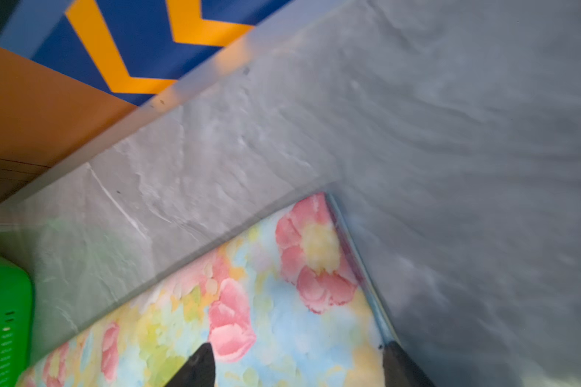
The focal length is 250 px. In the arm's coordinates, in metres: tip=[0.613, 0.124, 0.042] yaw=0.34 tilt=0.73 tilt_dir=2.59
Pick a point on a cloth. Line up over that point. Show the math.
Cloth: pixel (271, 298)
Spot straight below the gripper: (313, 340)
Error right in the picture ≈ -0.023 m
Error up in the picture ≈ 0.014 m
Picture right, in the arm's axes = (cos(yaw), sin(yaw)) = (cos(0.34), sin(0.34)) = (0.943, 0.333)
Picture up, in the arm's axes = (-sin(yaw), cos(yaw)) = (-0.333, 0.943)
Move = error right · picture right + error up · picture up = -0.023 · (0.943, 0.333) + 0.014 · (-0.333, 0.943) = (-0.026, 0.006) m
New position = tip + move = (0.613, 0.124) + (-0.026, 0.006) = (0.587, 0.130) m
Distance to move = √((-0.026)² + 0.006²) = 0.027 m
Already lined up (within 0.02 m)? 0.027 ≥ 0.02, so no
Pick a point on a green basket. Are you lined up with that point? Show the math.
Green basket: pixel (8, 293)
Spot straight below the gripper: (313, 340)
Error right in the picture ≈ -0.335 m
Error up in the picture ≈ -0.012 m (measured parallel to the ground, though from here the point appears above the landing spot)
Picture right, in the arm's axes = (cos(yaw), sin(yaw)) = (cos(0.34), sin(0.34)) = (0.943, 0.333)
Picture up, in the arm's axes = (-sin(yaw), cos(yaw)) = (-0.333, 0.943)
Move = error right · picture right + error up · picture up = -0.335 · (0.943, 0.333) + (-0.012) · (-0.333, 0.943) = (-0.312, -0.123) m
New position = tip + move = (0.613, 0.124) + (-0.312, -0.123) = (0.301, 0.001) m
Distance to move = √((-0.312)² + (-0.123)²) = 0.335 m
Lined up (within 0.02 m)? 0.335 ≥ 0.02, so no
